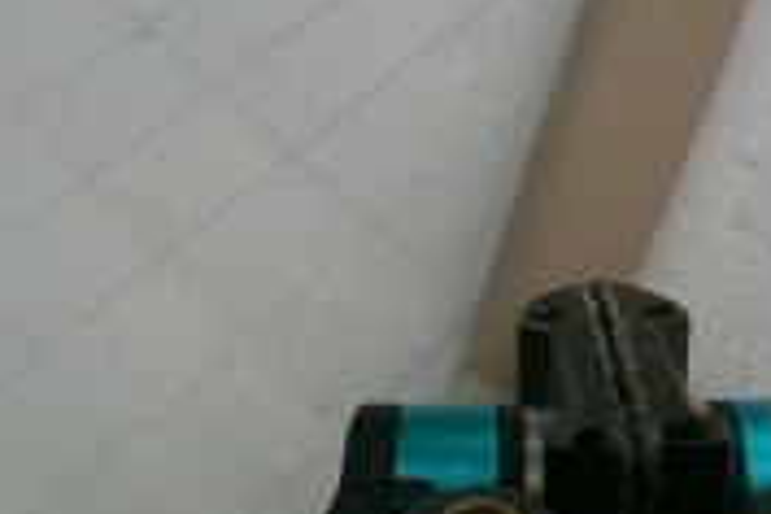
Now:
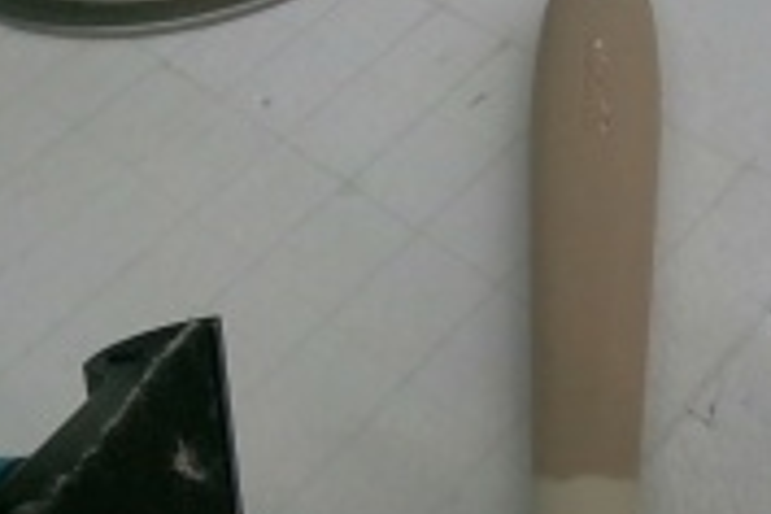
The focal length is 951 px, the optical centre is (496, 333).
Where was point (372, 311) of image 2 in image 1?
[142, 173]
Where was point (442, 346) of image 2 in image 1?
[214, 218]
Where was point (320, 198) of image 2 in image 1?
[109, 40]
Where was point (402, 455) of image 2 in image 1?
[145, 338]
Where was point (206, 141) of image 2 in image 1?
out of view
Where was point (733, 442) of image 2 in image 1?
hidden
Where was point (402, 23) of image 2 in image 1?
out of view
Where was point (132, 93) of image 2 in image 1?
out of view
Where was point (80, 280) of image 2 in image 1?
out of view
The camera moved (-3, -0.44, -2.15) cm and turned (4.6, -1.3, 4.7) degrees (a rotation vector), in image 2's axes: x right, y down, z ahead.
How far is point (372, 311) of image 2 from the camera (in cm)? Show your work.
Match in image 1: (142, 173)
Lens distortion: small
Corrected for the turn = (142, 173) rotated by (-4.6, 1.3, -4.7) degrees = (161, 280)
Shift in x = 161 - 372 = -211 px
Pixels from centre = 161 - 496 = -335 px
Depth = (focal length × move right - pixels from centre × move ahead) / shift = (951 × (-3) - (-335) × (-2.15)) / (-211) = (-2853 - 720.25) / (-211) = -3573.25 / (-211) = 16.9 cm
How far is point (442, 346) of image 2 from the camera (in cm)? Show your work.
Match in image 1: (214, 218)
Lens distortion: small
Corrected for the turn = (214, 218) rotated by (-4.6, 1.3, -4.7) degrees = (234, 318)
Shift in x = 234 - 442 = -208 px
Pixels from centre = 234 - 496 = -262 px
Depth = (focal length × move right - pixels from centre × move ahead) / shift = (951 × (-3) - (-262) × (-2.15)) / (-208) = (-2853 - 563.3) / (-208) = -3416.3 / (-208) = 16.4 cm
